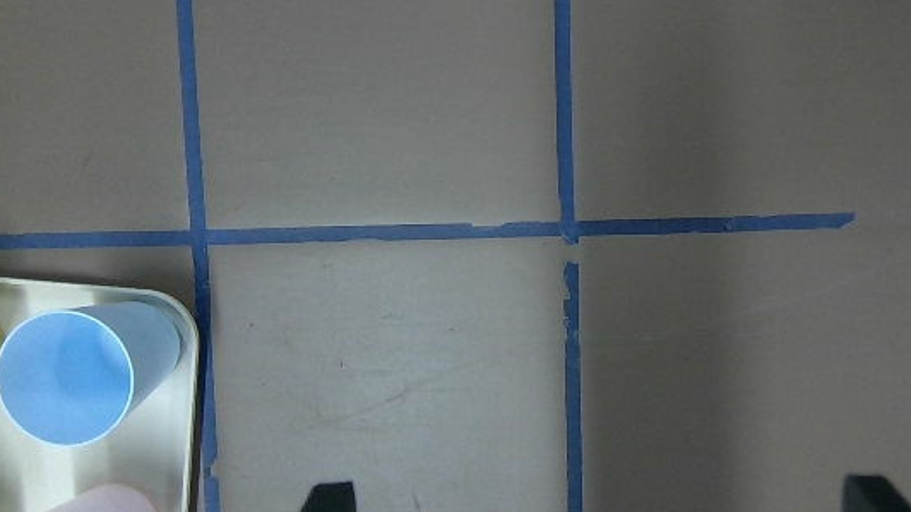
From where this photo was taken, how far away is the cup at (77, 369) in metres? No need to be exact. Leave out the unit. 0.49
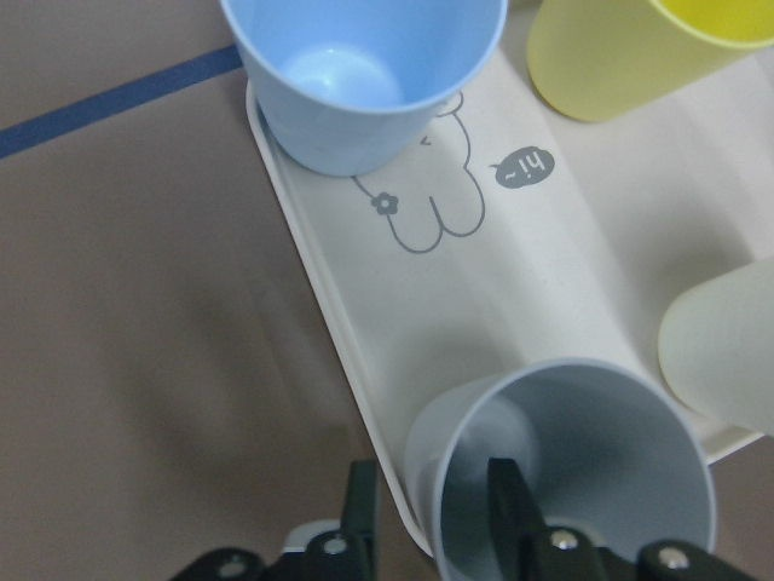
From where this photo was taken, how far away is the cup at (602, 57) in metres? No need to be exact. Leave out the unit. 0.19
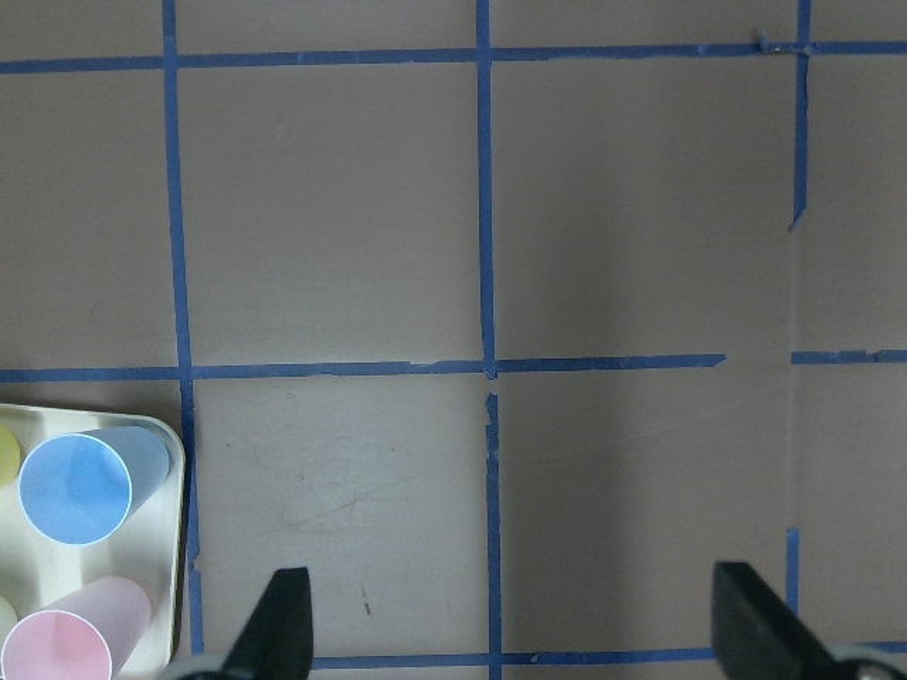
From where this photo was taken, how far away is the cup at (82, 480) in metres? No need to be exact. Leave out the unit. 0.49
